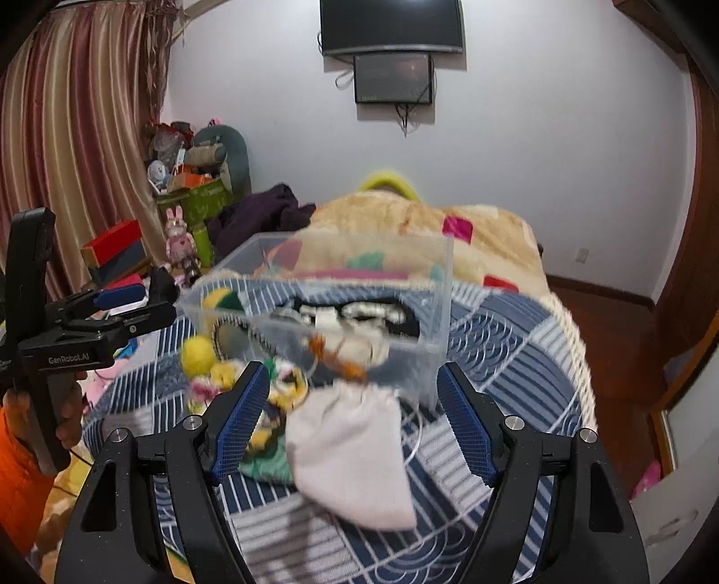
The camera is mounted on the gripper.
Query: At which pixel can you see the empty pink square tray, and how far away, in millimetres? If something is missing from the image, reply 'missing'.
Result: missing
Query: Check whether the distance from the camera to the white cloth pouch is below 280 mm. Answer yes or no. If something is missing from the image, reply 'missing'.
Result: yes
